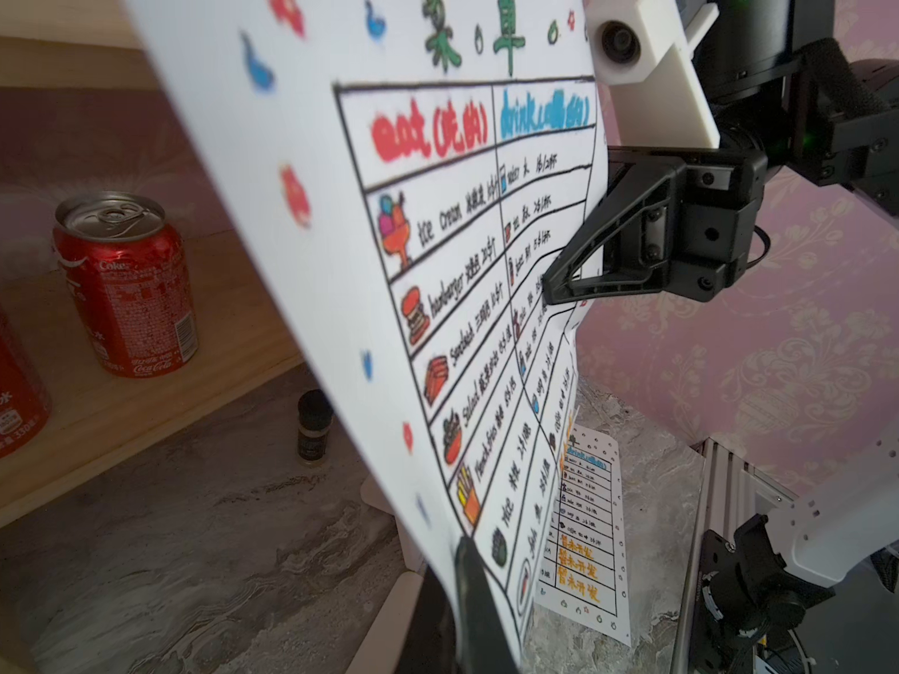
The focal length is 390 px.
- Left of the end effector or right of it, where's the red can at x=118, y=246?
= left
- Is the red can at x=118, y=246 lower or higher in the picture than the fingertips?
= higher
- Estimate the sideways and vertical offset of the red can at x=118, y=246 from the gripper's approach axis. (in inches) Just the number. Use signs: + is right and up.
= -7.8, 1.2
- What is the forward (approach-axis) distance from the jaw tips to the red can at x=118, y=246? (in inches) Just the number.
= 6.3
